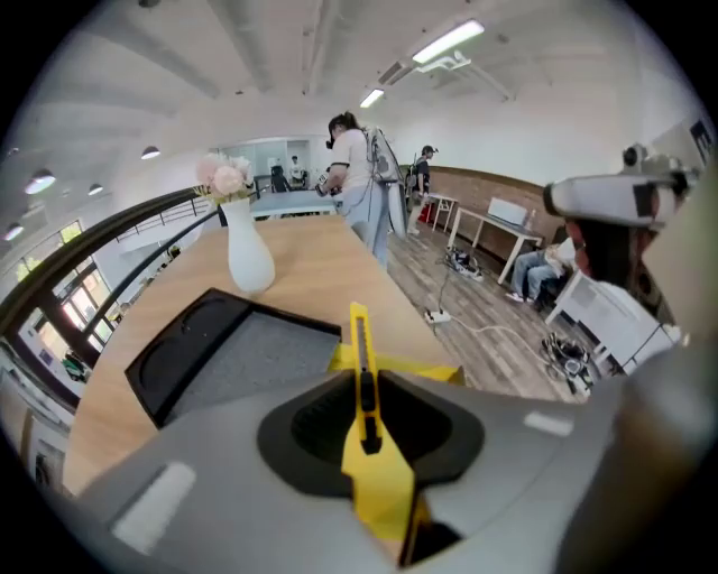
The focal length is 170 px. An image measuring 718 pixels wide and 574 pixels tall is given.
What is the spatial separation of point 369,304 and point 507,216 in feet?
9.50

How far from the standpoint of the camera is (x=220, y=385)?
0.14 metres

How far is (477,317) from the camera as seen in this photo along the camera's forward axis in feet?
4.88

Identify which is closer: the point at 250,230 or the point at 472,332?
the point at 250,230

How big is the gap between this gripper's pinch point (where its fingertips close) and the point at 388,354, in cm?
17.3

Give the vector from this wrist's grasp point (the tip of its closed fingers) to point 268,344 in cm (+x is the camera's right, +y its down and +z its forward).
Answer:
(-12.9, 2.0, 8.1)

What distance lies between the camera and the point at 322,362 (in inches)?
7.10

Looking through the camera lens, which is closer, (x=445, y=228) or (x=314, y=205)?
(x=314, y=205)

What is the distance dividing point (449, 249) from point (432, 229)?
4.695 ft

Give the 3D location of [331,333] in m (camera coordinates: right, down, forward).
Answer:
(-0.043, 0.061, 0.215)

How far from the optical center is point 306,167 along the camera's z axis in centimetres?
522.5

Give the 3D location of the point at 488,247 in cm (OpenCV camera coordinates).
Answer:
(243.0, -78.6, 285.1)

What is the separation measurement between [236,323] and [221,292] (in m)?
0.09

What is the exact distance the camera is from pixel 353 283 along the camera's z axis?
423mm

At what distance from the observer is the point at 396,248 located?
104.38 inches

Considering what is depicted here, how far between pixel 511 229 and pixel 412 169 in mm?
1879

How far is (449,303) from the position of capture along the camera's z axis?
5.414ft

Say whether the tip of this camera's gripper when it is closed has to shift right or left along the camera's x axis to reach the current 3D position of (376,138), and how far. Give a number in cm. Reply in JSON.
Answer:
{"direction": "right", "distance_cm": 6.7}

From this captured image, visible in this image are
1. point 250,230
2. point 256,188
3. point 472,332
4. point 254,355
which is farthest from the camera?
point 256,188

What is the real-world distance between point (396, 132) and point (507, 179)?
407.8 cm

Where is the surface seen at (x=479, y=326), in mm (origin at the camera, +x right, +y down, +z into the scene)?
(1077, 373, 1392)

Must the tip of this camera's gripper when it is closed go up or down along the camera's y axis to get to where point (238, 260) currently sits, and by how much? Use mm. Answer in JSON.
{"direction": "up", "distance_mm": 111}

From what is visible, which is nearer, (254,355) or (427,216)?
(254,355)

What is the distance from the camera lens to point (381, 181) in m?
1.00

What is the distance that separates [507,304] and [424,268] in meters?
1.14

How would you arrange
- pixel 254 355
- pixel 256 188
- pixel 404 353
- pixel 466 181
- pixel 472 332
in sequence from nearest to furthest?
pixel 254 355 → pixel 404 353 → pixel 472 332 → pixel 256 188 → pixel 466 181

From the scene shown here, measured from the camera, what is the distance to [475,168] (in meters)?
2.59
